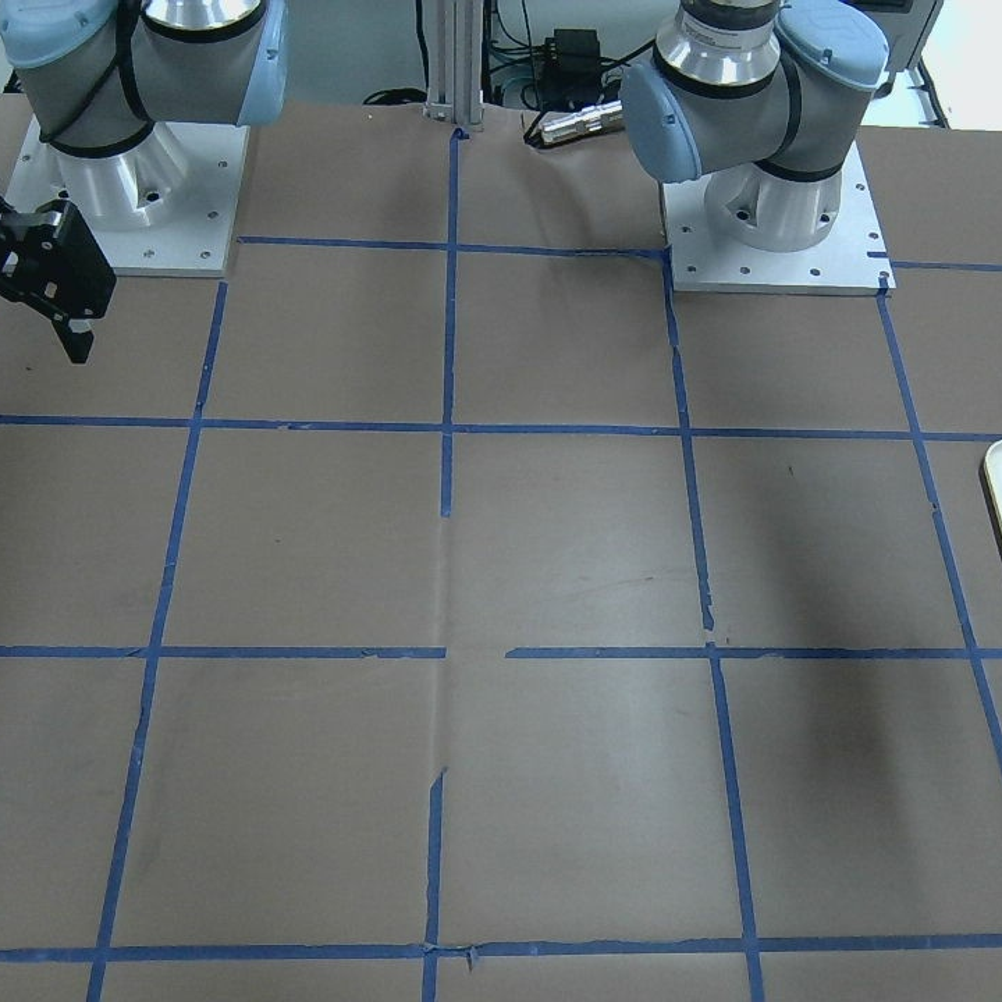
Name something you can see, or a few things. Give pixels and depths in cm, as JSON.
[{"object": "black power adapter", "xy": [571, 64], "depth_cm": 222.4}, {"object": "aluminium frame post", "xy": [452, 28], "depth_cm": 108.9}, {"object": "silver metal cylinder", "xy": [596, 118], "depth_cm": 117.5}]
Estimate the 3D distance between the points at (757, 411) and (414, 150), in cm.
52.2
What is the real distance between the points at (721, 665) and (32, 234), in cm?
63.1
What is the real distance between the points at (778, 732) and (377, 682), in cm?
34.7
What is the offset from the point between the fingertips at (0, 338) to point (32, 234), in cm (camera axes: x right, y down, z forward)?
6.4, -3.5, -9.0
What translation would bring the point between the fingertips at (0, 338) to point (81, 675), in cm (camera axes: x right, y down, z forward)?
-7.6, 24.1, 26.9
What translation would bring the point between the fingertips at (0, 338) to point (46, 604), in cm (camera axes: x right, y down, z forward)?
-12.1, 18.4, 30.1
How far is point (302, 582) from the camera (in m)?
0.880
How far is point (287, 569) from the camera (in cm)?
89.2
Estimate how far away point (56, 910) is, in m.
0.736
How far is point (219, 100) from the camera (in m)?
0.935
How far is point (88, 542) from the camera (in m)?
0.892
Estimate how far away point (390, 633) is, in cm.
86.1
